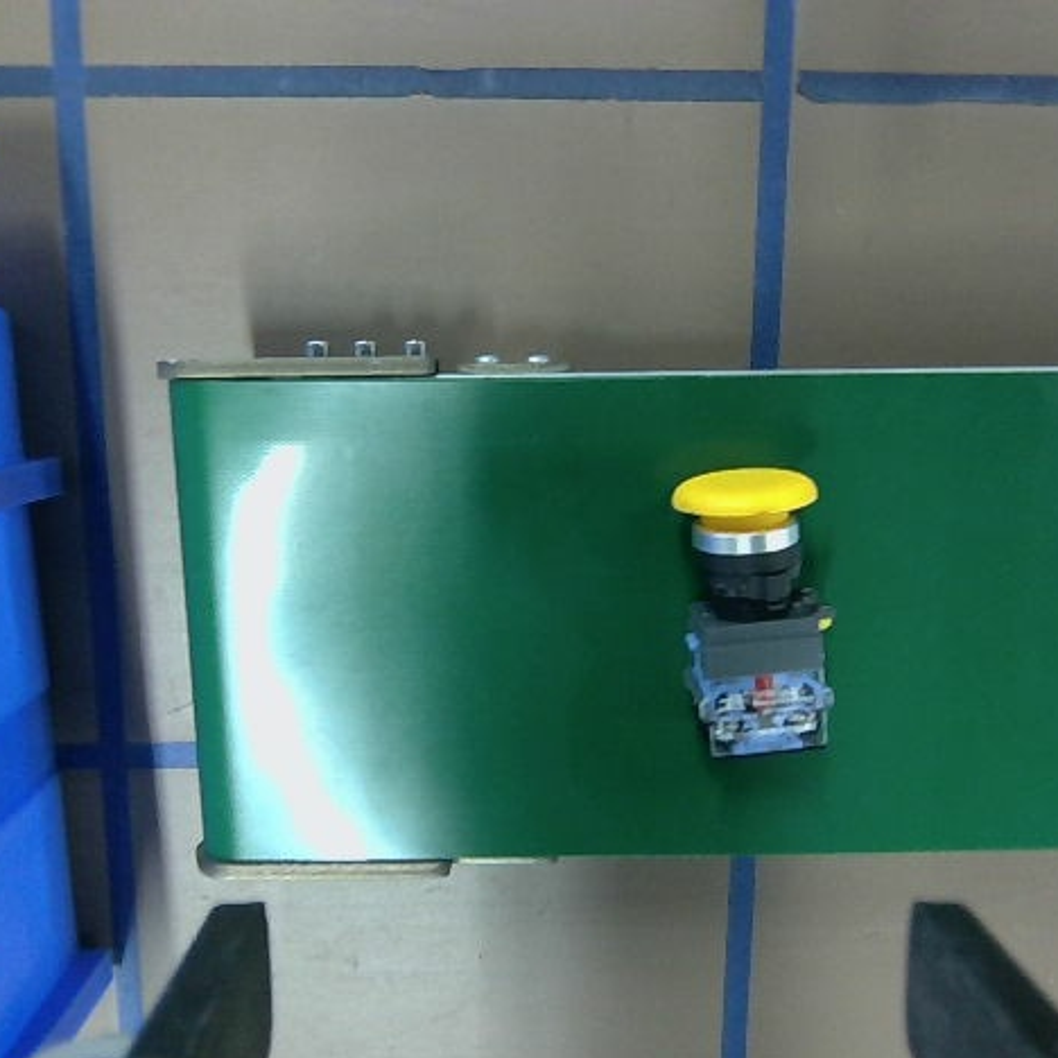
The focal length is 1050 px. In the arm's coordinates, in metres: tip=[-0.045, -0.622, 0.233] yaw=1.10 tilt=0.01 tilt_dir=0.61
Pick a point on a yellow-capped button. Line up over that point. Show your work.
Yellow-capped button: at (744, 498)
Spot straight below the gripper: (554, 671)
Error right in the image ≈ 0.055 m
Error up in the image ≈ 0.053 m
Image right, in the arm's axes = (cos(yaw), sin(yaw)) = (cos(1.10), sin(1.10)) = (0.454, 0.891)
Image up, in the arm's axes = (-sin(yaw), cos(yaw)) = (-0.891, 0.454)
Move = error right × image right + error up × image up = 0.055 × (0.454, 0.891) + 0.053 × (-0.891, 0.454) = (-0.022, 0.073) m
Goal = tip + move = (-0.045, -0.622) + (-0.022, 0.073) = (-0.067, -0.549) m
Length of the move = √((-0.022)² + 0.073²) = 0.076 m
Lined up to begin with (within 0.02 m)? 0.076 ≥ 0.02, so no
